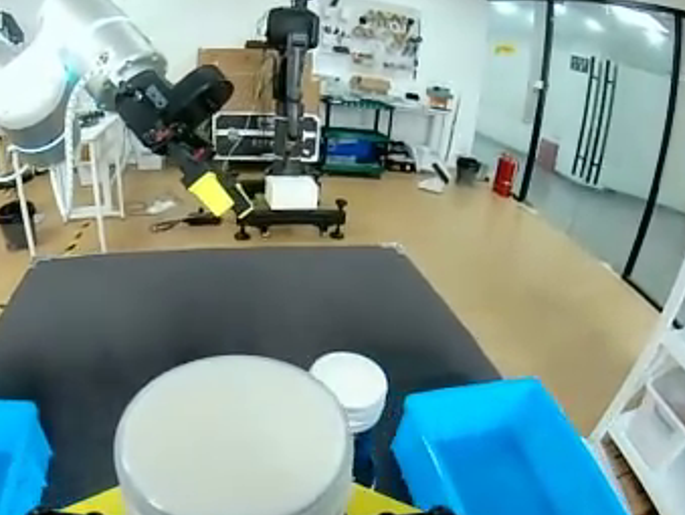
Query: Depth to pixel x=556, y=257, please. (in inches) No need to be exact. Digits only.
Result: 119
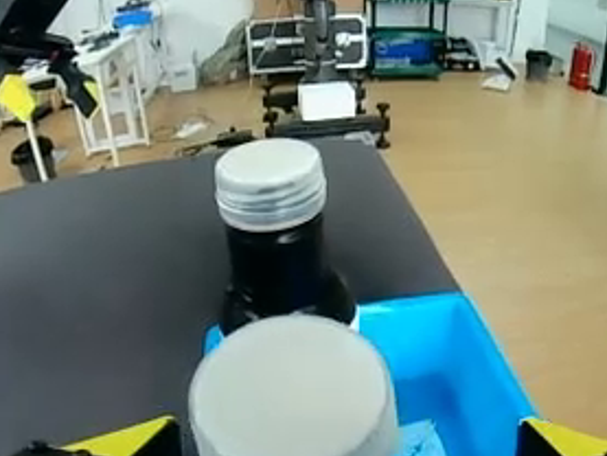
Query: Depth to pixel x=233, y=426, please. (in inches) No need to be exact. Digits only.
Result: 3
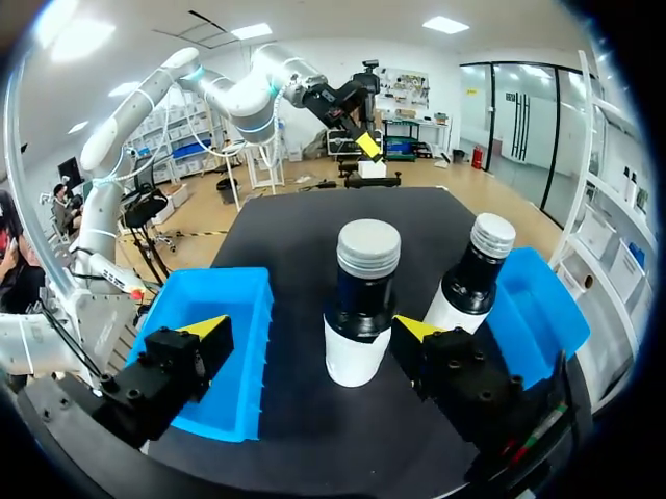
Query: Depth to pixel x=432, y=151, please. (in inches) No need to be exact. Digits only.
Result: 145
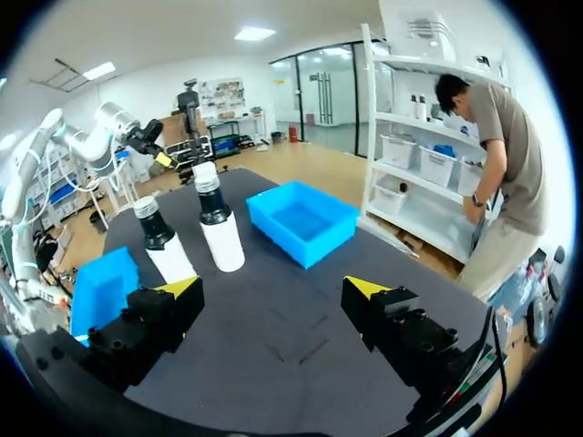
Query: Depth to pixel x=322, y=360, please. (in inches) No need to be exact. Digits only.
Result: 8
